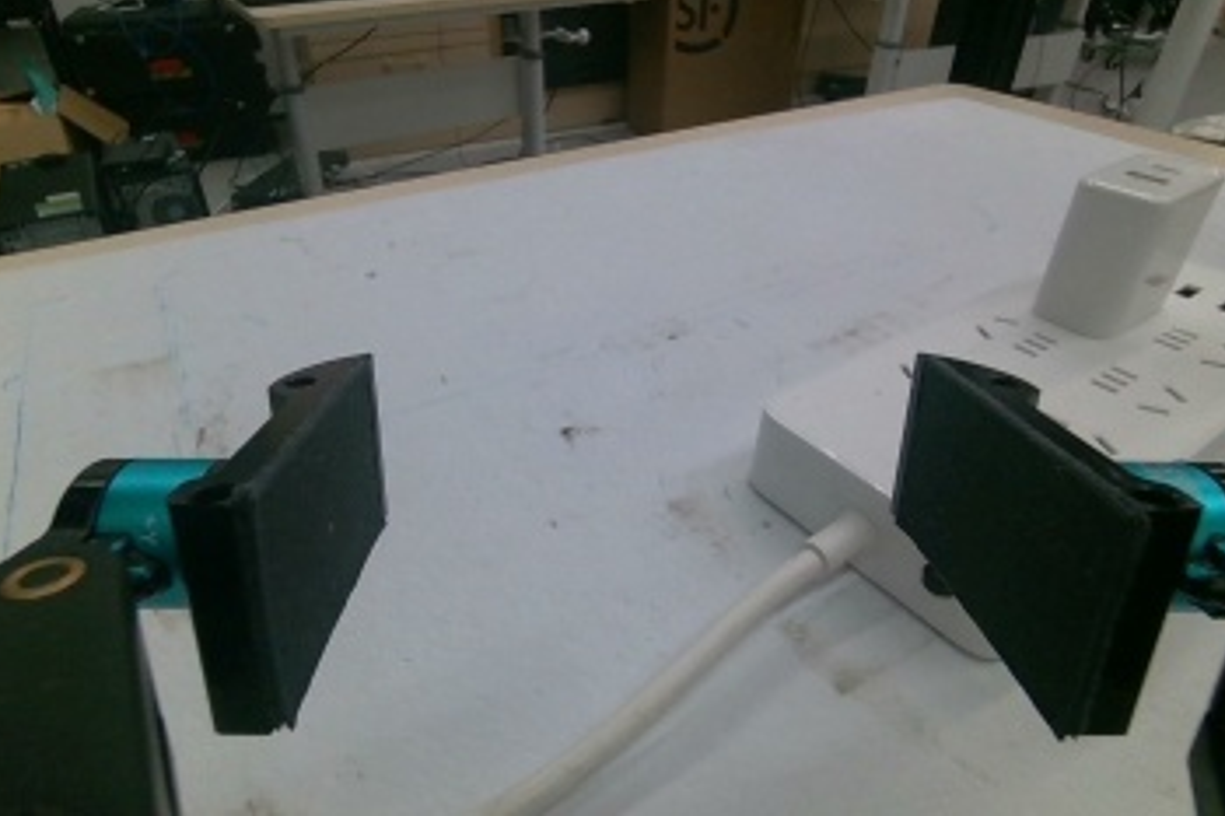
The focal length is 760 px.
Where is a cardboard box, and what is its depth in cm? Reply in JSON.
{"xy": [715, 29], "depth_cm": 259.4}
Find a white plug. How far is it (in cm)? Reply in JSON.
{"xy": [1142, 201], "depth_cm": 23.1}
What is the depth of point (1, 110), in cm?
212.0
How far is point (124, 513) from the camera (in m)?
0.074
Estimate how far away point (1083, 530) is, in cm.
7.3
